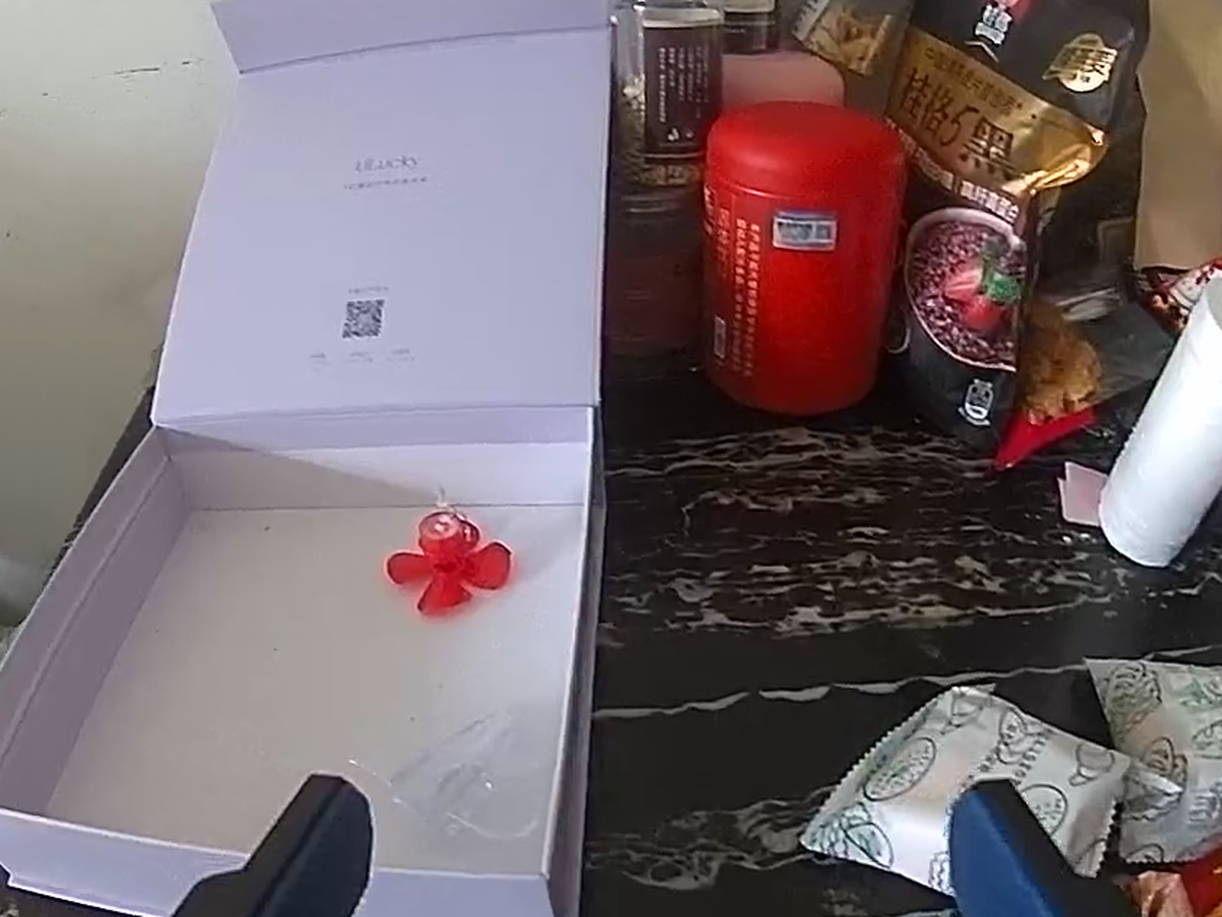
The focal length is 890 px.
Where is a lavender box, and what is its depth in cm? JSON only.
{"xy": [381, 352], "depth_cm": 39.1}
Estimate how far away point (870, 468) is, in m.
0.45
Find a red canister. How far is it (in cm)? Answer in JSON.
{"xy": [807, 181], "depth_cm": 39.1}
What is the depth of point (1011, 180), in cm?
39.3
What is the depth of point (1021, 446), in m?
0.43
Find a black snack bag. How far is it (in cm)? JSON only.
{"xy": [1033, 32], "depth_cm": 35.7}
